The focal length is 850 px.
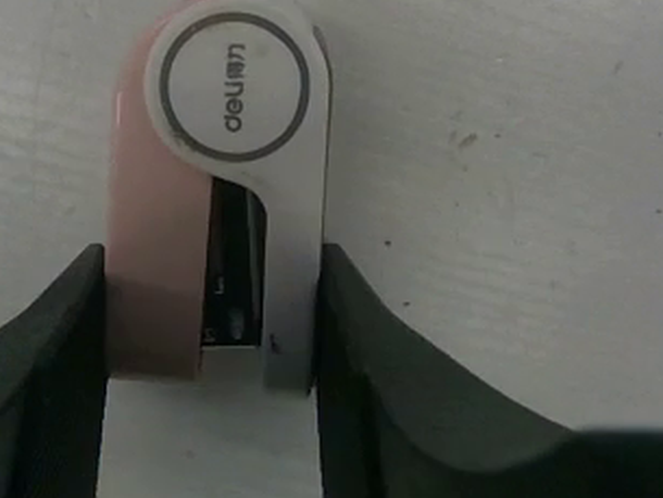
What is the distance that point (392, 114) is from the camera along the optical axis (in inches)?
5.67

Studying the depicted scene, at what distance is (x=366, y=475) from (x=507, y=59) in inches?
3.31

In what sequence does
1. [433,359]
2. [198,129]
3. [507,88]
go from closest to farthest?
1. [433,359]
2. [198,129]
3. [507,88]

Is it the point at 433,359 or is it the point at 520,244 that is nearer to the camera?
the point at 433,359

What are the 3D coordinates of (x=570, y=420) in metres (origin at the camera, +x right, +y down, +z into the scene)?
(0.044, 0.031, 0.165)

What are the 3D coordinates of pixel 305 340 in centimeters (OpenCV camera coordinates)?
(-0.4, 1.4, 13.4)

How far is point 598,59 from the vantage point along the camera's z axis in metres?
0.142

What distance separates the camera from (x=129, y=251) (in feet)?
0.420

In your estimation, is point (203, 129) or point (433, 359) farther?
point (203, 129)

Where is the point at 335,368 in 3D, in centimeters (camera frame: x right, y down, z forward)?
(0.0, 1.5, 10.8)

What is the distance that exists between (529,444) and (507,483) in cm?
2.9

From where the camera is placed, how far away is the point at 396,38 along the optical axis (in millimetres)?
140

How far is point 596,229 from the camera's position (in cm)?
15.2

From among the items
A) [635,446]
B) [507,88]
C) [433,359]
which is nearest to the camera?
[635,446]

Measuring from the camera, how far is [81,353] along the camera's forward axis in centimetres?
10.9

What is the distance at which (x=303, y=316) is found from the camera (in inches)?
5.22

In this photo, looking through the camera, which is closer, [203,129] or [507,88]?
[203,129]

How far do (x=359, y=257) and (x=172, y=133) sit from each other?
4.6cm

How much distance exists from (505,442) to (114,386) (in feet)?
0.335

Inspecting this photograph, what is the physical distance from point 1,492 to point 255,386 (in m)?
0.087

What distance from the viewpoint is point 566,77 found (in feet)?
0.469

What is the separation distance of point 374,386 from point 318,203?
4.3 centimetres

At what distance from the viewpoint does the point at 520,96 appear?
144mm
